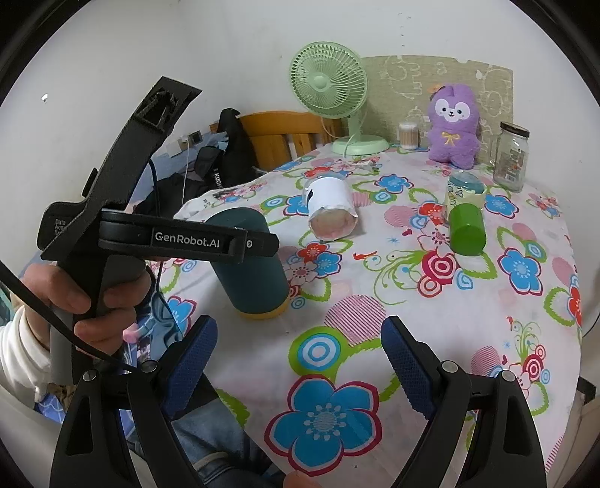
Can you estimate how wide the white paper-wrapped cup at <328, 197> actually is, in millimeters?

58 millimeters

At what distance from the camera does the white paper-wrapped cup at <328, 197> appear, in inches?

11.0 inches

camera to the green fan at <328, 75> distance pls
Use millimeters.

417 millimeters

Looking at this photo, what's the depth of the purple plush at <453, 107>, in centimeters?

36.8 centimeters

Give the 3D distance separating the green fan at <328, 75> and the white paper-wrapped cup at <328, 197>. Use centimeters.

37.9 centimeters

